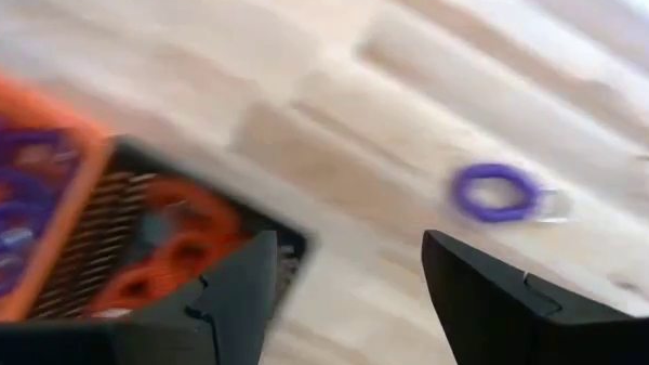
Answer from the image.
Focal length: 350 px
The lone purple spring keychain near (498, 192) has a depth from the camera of 9 in.
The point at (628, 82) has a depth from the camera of 9 in.
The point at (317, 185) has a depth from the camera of 9 in.
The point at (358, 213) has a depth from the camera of 9 in.
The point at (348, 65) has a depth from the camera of 9 in.
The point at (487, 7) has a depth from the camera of 9 in.
